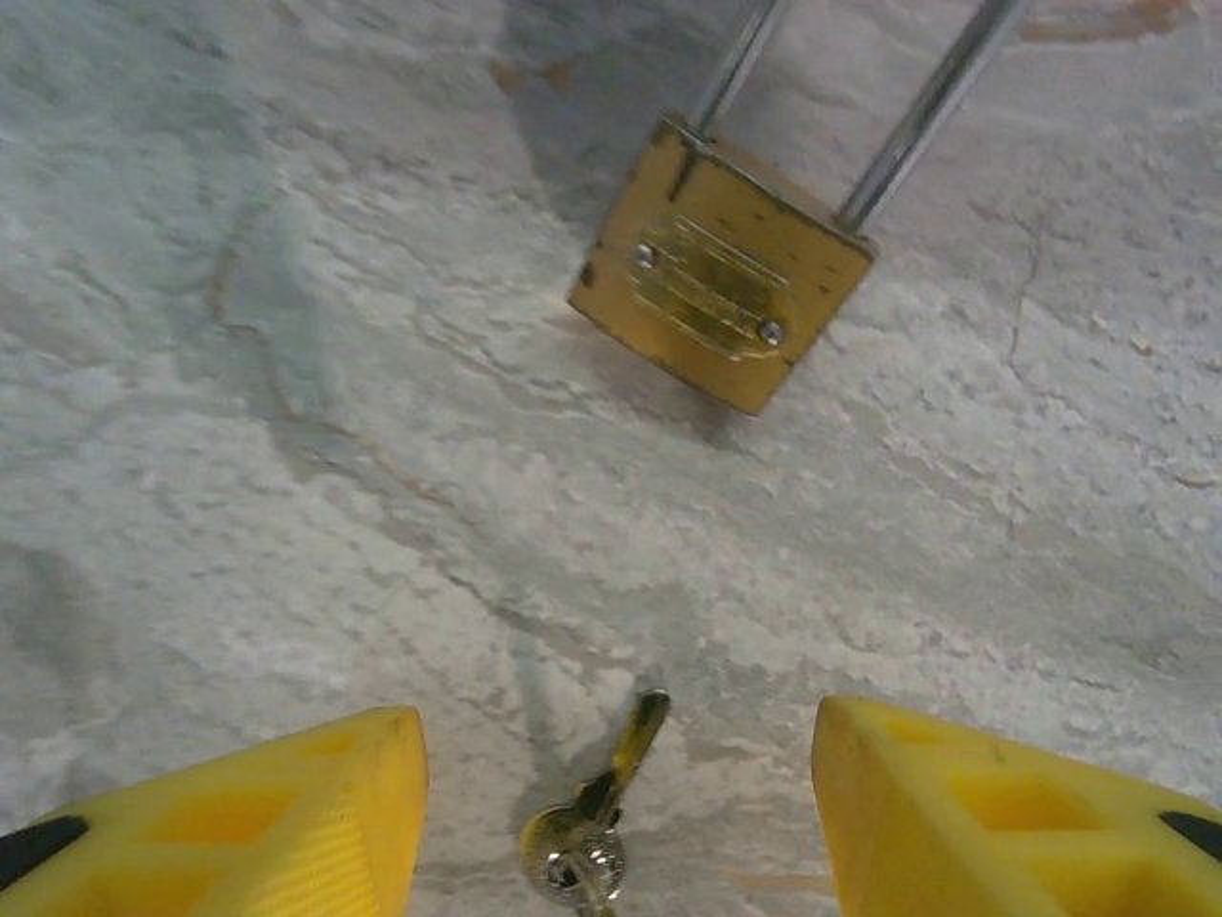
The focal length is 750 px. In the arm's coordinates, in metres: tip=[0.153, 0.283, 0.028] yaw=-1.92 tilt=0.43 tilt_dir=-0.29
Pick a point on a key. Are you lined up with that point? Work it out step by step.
Key: pixel (596, 826)
Going straight down, the gripper lands at: (624, 703)
Error right in the image: about -0.004 m
Error up in the image: about -0.018 m
Image right, in the arm's axes = (cos(yaw), sin(yaw)) = (cos(-1.92), sin(-1.92)) = (-0.342, -0.940)
Image up, in the arm's axes = (-sin(yaw), cos(yaw)) = (0.940, -0.342)
Move = error right * image right + error up * image up = -0.004 * (-0.342, -0.940) + (-0.018) * (0.940, -0.342) = (-0.016, 0.010) m
New position = tip + move = (0.153, 0.283) + (-0.016, 0.010) = (0.137, 0.293) m
Distance to move = sqrt((-0.016)^2 + 0.010^2) = 0.019 m
Lined up (within 0.02 m)? 0.019 < 0.02, so yes
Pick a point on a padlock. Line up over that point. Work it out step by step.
Padlock: pixel (720, 266)
Going straight down, the gripper lands at: (624, 703)
Error right in the image: about 0.013 m
Error up in the image: about 0.058 m
Image right, in the arm's axes = (cos(yaw), sin(yaw)) = (cos(-1.92), sin(-1.92)) = (-0.342, -0.940)
Image up, in the arm's axes = (-sin(yaw), cos(yaw)) = (0.940, -0.342)
Move = error right * image right + error up * image up = 0.013 * (-0.342, -0.940) + 0.058 * (0.940, -0.342) = (0.050, -0.032) m
New position = tip + move = (0.153, 0.283) + (0.050, -0.032) = (0.203, 0.251) m
Distance to move = sqrt(0.050^2 + (-0.032)^2) = 0.059 m
Lined up before the move (within 0.02 m)? 0.059 >= 0.02, so no
